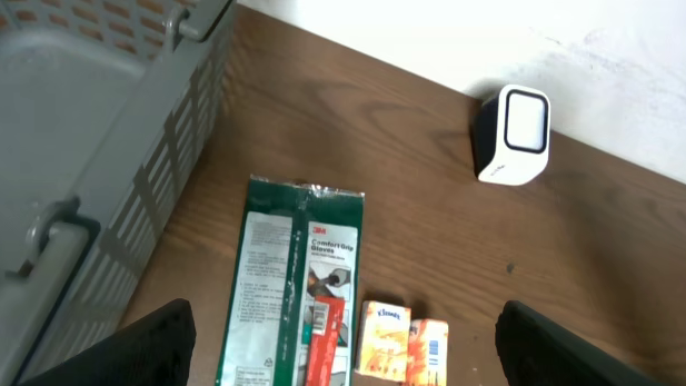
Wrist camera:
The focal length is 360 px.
[request] Distance from camera: which is greater, the spot at pixel x=17, y=159 or the spot at pixel x=111, y=283?
[reply] spot at pixel x=17, y=159
[request] Camera-wise, the spot at pixel x=513, y=73 or the spot at pixel x=648, y=157, which is closer?
[reply] spot at pixel x=513, y=73
[request] I'd like the distance from the camera to the spot at pixel x=304, y=188. Measure in cm. Number only.
[reply] 44.2
[request] From the camera, how far is the spot at pixel x=458, y=111 in cm? Number only.
[reply] 56.8
[request] Measure the spot at pixel x=513, y=73 to the spot at pixel x=458, y=111, straight line. Measure in cm. Number only.
[reply] 9.3
[request] Camera-to-spot at pixel x=439, y=179 range in cm? Number only.
[reply] 51.1
